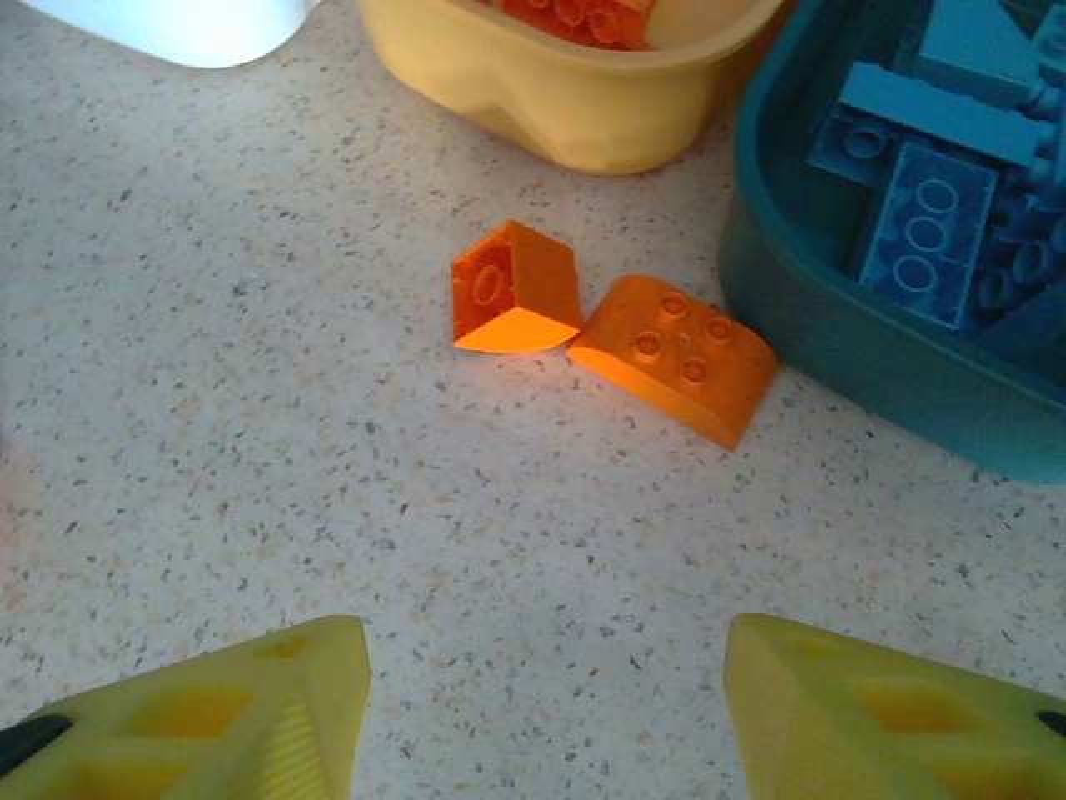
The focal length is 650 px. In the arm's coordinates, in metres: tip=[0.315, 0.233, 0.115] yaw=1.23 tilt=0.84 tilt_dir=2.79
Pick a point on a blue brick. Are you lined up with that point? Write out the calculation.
Blue brick: pixel (920, 257)
Where the gripper would land, going straight down: (540, 658)
Offset right in the picture ≈ 0.121 m
Offset up in the picture ≈ 0.117 m
Picture right, in the arm's axes = (cos(yaw), sin(yaw)) = (cos(1.23), sin(1.23)) = (0.334, 0.942)
Picture up, in the arm's axes = (-sin(yaw), cos(yaw)) = (-0.942, 0.334)
Move = offset right * picture right + offset up * picture up = 0.121 * (0.334, 0.942) + 0.117 * (-0.942, 0.334) = (-0.070, 0.153) m
Target = tip + move = (0.315, 0.233) + (-0.070, 0.153) = (0.245, 0.386) m
Length of the move = sqrt((-0.070)^2 + 0.153^2) = 0.168 m
Lined up (within 0.02 m)? 0.168 >= 0.02, so no
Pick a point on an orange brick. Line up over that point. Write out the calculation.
Orange brick: pixel (653, 340)
Where the gripper would land, going straight down: (540, 658)
Offset right in the picture ≈ 0.035 m
Offset up in the picture ≈ 0.091 m
Picture right, in the arm's axes = (cos(yaw), sin(yaw)) = (cos(1.23), sin(1.23)) = (0.334, 0.942)
Picture up, in the arm's axes = (-sin(yaw), cos(yaw)) = (-0.942, 0.334)
Move = offset right * picture right + offset up * picture up = 0.035 * (0.334, 0.942) + 0.091 * (-0.942, 0.334) = (-0.074, 0.063) m
Target = tip + move = (0.315, 0.233) + (-0.074, 0.063) = (0.241, 0.296) m
Length of the move = sqrt((-0.074)^2 + 0.063^2) = 0.097 m
Lined up before moving (within 0.02 m)? 0.097 >= 0.02, so no
